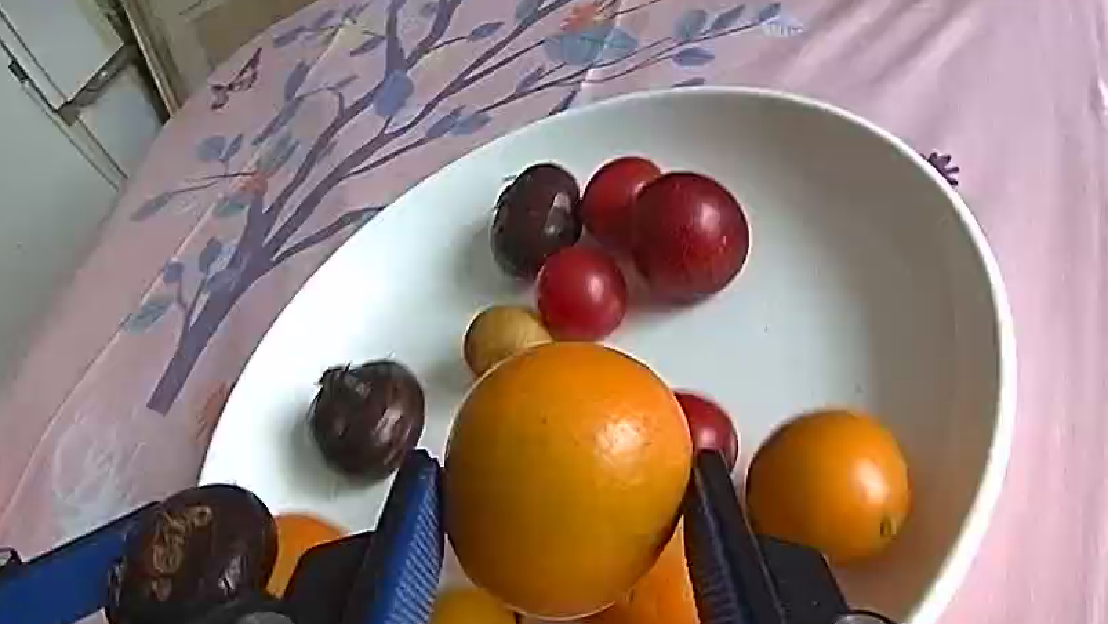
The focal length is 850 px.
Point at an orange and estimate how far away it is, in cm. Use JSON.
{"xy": [571, 443], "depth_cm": 10.8}
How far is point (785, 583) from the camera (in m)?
0.085
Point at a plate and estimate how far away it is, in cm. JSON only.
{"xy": [871, 300], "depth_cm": 23.7}
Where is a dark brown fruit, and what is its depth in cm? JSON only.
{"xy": [203, 550], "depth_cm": 15.3}
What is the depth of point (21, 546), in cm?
35.7
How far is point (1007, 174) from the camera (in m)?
0.255
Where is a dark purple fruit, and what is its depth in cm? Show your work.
Location: (541, 213)
Edges: (494, 254), (576, 182)
Size in the image = sqrt((576 - 494)**2 + (254 - 182)**2) = 109 px
Actual size ~ 3.9 cm
Distance from the camera = focal length * actual size / size in the image = 850 * 3.9 / 109 = 30.4 cm
